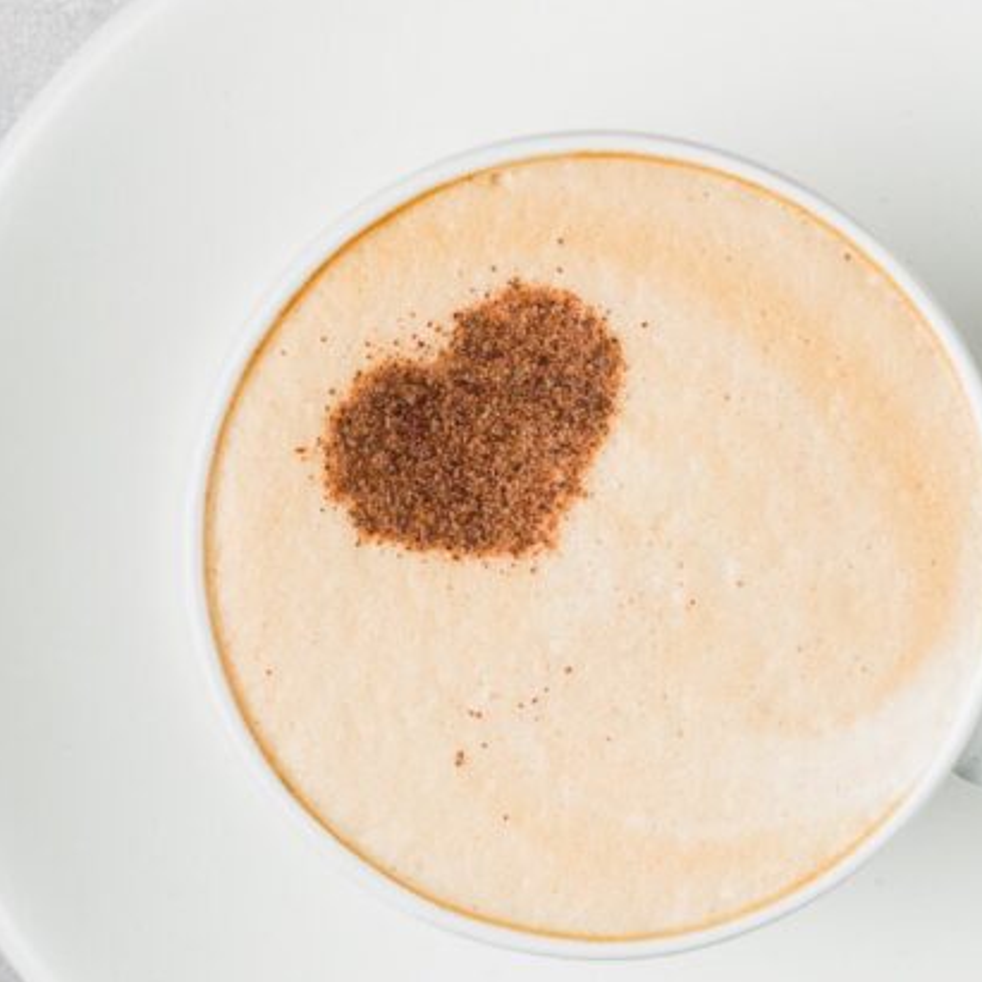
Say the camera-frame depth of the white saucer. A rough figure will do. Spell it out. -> Thirty-nine centimetres
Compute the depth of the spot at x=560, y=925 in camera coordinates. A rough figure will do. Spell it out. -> Thirty-six centimetres
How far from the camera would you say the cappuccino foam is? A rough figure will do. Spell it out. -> Thirty-six centimetres
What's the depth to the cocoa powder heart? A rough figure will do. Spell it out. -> Thirty-five centimetres
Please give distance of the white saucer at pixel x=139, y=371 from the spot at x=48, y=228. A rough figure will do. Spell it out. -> Two centimetres
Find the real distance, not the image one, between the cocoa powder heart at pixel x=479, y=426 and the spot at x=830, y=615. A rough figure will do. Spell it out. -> Four centimetres
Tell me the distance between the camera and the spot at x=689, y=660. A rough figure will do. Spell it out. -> Thirty-six centimetres
